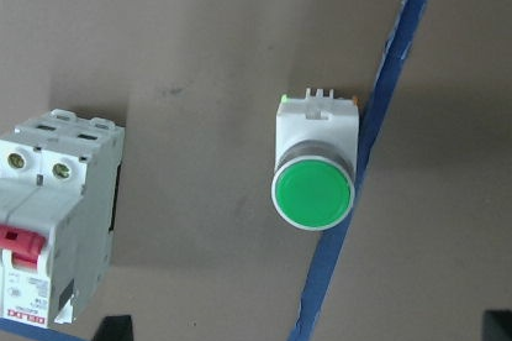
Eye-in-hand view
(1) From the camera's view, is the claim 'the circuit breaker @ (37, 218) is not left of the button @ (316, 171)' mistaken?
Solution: yes
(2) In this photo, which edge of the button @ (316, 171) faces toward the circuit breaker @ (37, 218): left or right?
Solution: left
